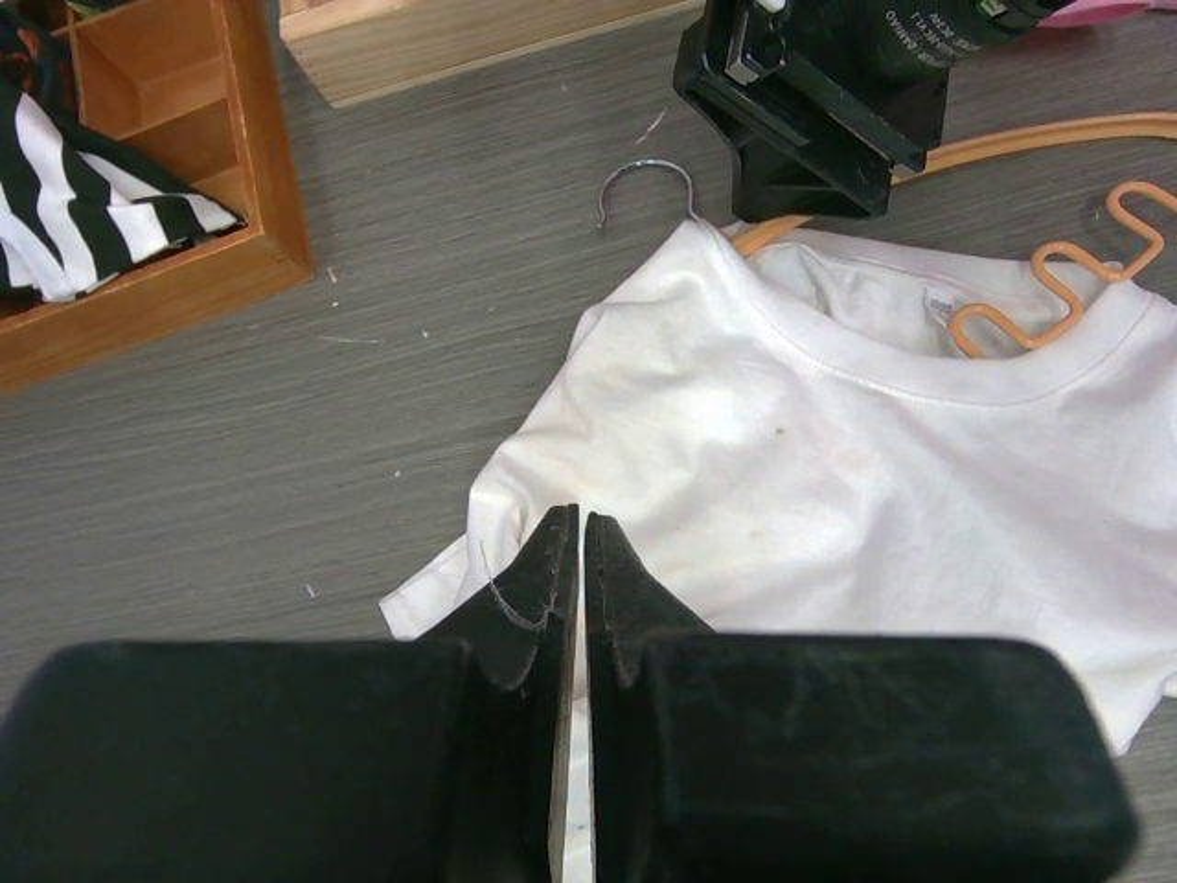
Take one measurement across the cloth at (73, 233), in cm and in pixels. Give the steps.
True span ~ 8.6 cm
Opposite edges: (41, 294), (122, 146)
Span in the image = sqrt((122 - 41)**2 + (294 - 146)**2) = 169 px
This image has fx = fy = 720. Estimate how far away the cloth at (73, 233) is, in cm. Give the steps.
Depth = focal length * true span / span in the image = 720 * 8.6 / 169 = 36.6 cm
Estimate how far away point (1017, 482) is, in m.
0.284
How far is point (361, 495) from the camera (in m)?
0.354
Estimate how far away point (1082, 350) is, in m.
0.298
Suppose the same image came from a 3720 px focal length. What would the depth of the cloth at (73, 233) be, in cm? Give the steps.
Depth = focal length * true span / span in the image = 3720 * 8.6 / 169 = 189.3 cm
